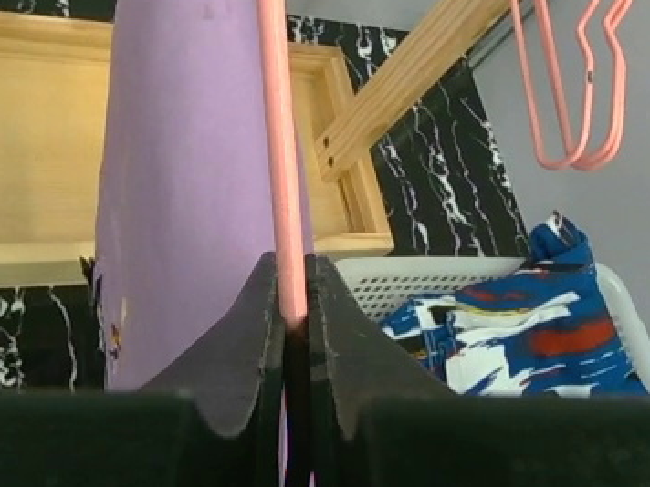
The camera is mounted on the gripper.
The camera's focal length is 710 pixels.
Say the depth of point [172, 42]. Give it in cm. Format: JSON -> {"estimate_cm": 20.1}
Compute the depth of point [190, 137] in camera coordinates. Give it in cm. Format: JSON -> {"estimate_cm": 19.1}
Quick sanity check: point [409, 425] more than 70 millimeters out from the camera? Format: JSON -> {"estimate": false}
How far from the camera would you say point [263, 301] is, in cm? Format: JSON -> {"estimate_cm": 11.5}
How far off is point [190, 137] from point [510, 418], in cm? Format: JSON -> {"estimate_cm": 16.7}
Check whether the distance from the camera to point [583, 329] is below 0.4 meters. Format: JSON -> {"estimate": false}
